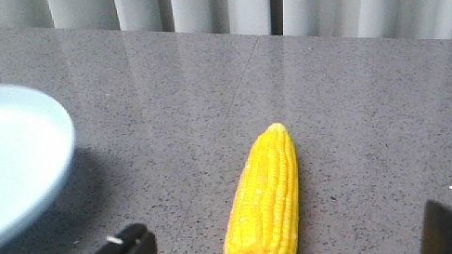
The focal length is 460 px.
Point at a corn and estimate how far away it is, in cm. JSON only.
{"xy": [262, 235], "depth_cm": 30.6}
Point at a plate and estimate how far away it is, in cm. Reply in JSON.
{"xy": [31, 127], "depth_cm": 43.6}
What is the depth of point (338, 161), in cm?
44.2
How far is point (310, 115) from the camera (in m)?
0.511
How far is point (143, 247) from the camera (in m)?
0.104
